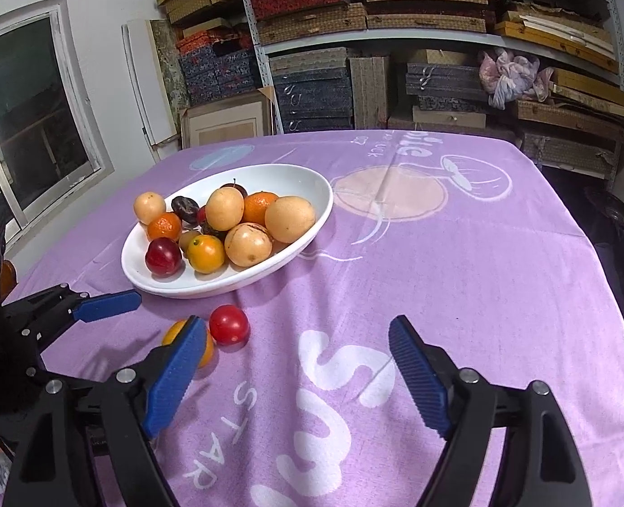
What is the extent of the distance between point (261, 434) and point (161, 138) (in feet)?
5.725

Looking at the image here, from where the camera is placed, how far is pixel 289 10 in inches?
33.77

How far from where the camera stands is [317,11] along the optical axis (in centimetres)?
87.4

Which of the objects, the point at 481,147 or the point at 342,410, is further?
the point at 481,147

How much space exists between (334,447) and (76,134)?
5.576ft

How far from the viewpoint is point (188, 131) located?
1.443m

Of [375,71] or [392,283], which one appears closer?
[392,283]

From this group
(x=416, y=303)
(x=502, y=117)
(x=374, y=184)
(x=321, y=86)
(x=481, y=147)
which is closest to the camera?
(x=416, y=303)

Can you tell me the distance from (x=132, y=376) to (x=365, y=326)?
0.170 m

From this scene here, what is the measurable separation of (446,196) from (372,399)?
274 mm

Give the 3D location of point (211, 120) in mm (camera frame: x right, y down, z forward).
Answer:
(-559, -752, 1359)

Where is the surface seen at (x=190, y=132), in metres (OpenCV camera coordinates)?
(-0.728, -0.730, 1.444)

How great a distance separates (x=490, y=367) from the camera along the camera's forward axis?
15.5 cm

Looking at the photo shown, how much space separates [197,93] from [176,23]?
53.9cm

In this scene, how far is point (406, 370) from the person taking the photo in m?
0.096

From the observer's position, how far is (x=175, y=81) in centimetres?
134.9

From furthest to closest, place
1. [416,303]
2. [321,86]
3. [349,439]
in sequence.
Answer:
[321,86] > [416,303] > [349,439]

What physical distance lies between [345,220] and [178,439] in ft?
0.898

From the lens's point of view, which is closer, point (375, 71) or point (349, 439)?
point (349, 439)

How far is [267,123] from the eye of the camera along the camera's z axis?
127.6 centimetres

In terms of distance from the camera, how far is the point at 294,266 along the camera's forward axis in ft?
0.857

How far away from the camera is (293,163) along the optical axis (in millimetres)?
484

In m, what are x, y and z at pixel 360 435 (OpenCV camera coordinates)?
(0.031, 0.111, 0.141)
